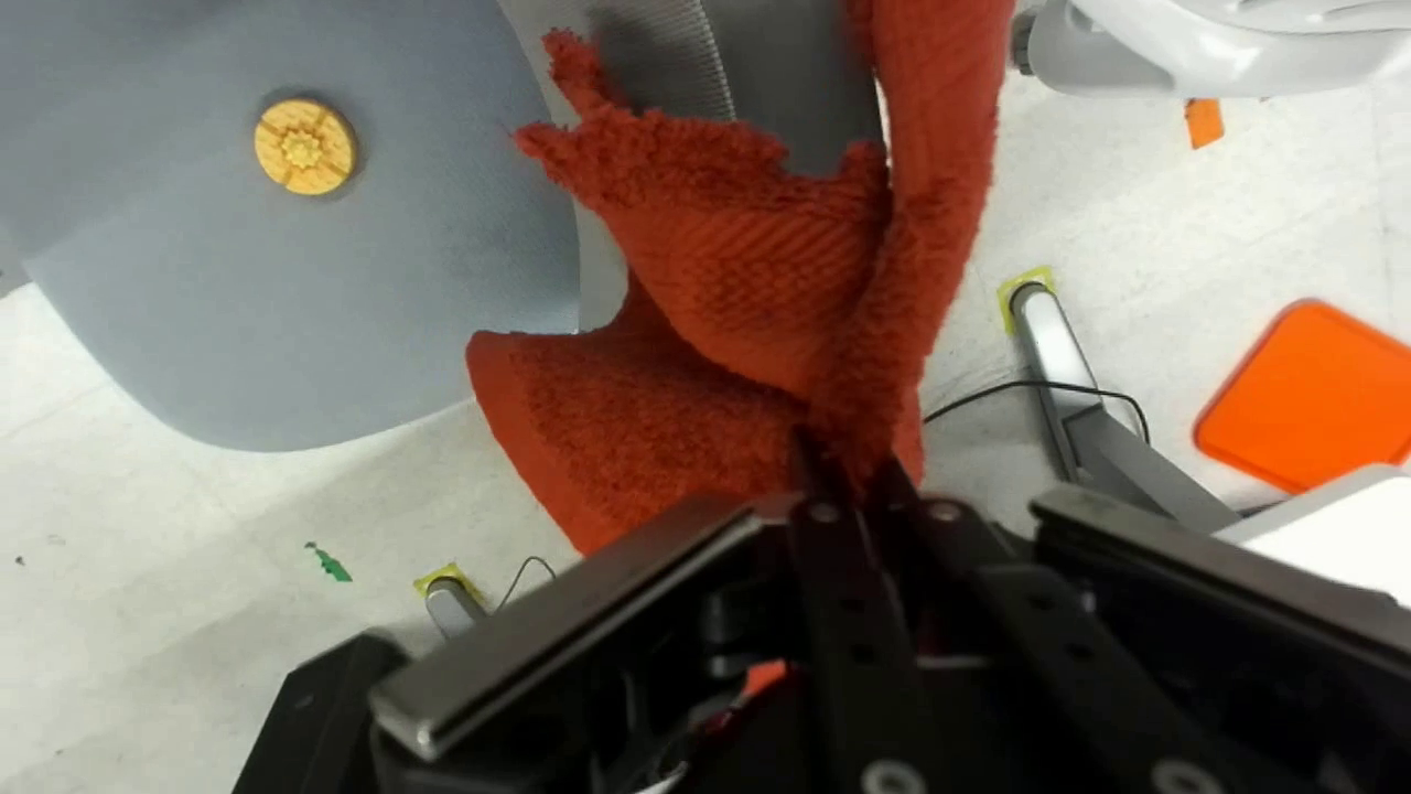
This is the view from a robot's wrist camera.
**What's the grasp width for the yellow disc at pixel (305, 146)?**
76mm

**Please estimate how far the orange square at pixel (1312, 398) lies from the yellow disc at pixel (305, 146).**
1483mm

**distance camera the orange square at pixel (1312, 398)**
1316mm

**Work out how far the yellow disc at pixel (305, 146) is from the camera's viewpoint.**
638mm

